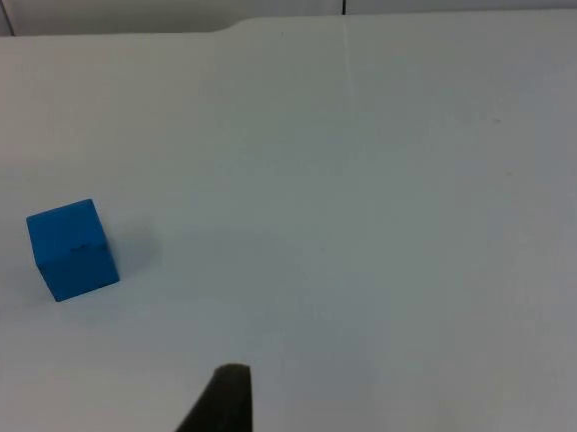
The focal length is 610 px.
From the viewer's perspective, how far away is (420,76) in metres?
0.66

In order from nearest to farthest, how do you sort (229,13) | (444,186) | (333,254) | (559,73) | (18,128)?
1. (333,254)
2. (444,186)
3. (18,128)
4. (559,73)
5. (229,13)

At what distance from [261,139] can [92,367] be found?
0.886 ft

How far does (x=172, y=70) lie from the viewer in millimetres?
669

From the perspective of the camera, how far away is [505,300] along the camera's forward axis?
46.1cm

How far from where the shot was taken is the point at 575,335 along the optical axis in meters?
0.44

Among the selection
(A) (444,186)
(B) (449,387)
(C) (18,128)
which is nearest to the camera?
(B) (449,387)

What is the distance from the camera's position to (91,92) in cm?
64.2

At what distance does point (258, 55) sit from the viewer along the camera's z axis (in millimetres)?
688

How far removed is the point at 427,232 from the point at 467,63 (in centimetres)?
25.5

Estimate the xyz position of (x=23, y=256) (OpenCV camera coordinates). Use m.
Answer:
(-0.214, 0.033, 0.492)

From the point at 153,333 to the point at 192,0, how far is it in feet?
1.46

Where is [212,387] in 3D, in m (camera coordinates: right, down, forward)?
(-0.013, 0.030, 0.104)

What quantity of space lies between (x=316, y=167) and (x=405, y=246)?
118mm

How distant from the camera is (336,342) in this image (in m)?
0.44

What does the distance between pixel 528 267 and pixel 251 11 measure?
0.45 metres

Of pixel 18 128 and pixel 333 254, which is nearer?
pixel 333 254

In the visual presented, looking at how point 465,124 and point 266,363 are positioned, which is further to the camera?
point 465,124

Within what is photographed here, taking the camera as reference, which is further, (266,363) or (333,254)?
(333,254)

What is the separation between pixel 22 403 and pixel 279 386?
0.17 m

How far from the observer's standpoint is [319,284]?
18.57 inches

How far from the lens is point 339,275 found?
0.48 metres

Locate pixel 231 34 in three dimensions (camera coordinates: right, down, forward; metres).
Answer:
(-0.065, -0.210, 0.716)
